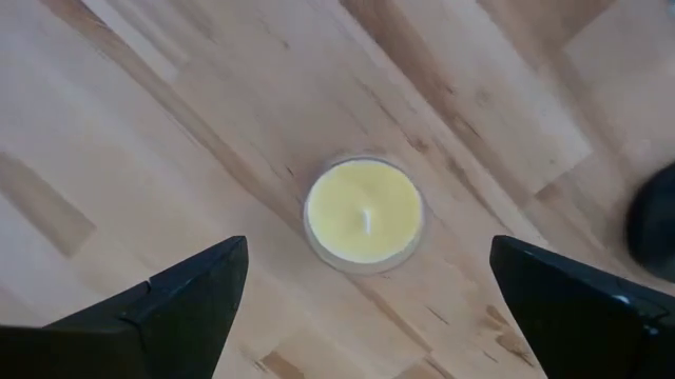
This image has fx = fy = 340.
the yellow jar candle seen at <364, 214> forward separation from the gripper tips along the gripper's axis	35 mm
